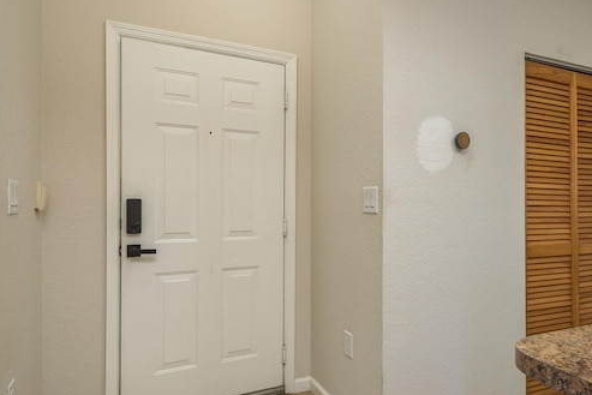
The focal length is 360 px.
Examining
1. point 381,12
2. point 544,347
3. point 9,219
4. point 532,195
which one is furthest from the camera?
point 532,195

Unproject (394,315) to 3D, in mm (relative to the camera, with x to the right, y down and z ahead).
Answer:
(455, 542, 1618)

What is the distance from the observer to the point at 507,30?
6.13ft

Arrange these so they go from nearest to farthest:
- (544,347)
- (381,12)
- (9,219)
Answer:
(544,347), (9,219), (381,12)

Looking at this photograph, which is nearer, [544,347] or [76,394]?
[544,347]

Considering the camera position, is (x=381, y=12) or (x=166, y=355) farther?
(x=166, y=355)

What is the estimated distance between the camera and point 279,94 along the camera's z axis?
2.24 meters

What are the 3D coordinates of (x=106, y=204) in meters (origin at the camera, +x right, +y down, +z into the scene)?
(-0.97, 0.04, 1.90)

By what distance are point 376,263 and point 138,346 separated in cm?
133

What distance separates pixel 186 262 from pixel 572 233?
2245mm

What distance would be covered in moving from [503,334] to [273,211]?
4.76 ft

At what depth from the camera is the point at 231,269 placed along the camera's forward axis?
2133 mm

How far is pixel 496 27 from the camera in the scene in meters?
1.84

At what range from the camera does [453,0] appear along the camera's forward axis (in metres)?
1.75

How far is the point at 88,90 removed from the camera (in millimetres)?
1890

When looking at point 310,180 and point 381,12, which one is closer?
point 381,12

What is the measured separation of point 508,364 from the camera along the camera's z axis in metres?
1.84

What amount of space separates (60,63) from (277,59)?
113cm

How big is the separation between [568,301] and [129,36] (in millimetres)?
2884

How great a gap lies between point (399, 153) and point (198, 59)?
125cm

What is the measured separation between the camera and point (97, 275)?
1.89 meters

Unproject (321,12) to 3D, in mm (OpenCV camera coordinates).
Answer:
(159, -1131, 2212)

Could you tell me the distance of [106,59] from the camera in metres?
1.90
